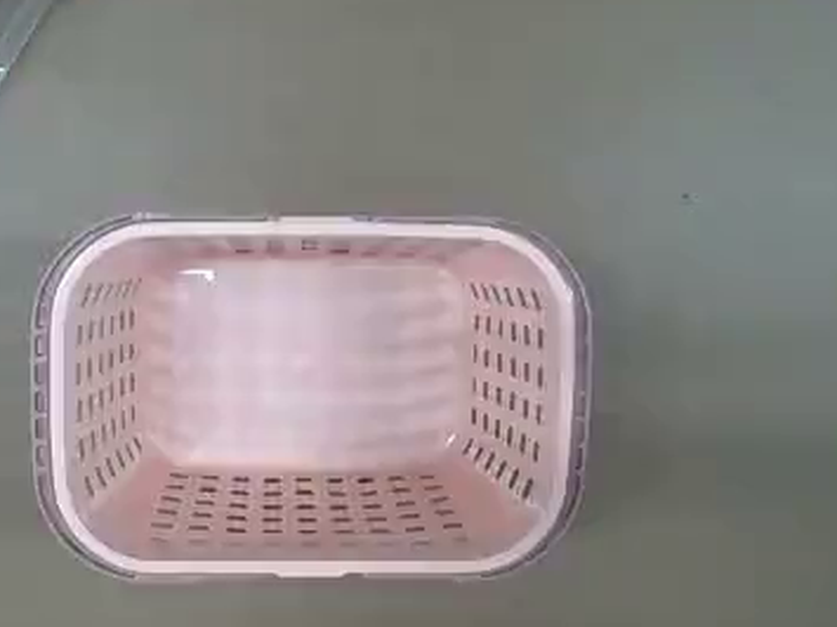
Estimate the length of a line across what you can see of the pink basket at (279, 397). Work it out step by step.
Physical size ≈ 29.8 cm
Edges: (34, 398), (585, 398)
Size in the image = 585 − 34 = 551 px
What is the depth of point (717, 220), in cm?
66.6
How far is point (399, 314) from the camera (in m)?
0.659
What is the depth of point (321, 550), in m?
0.531
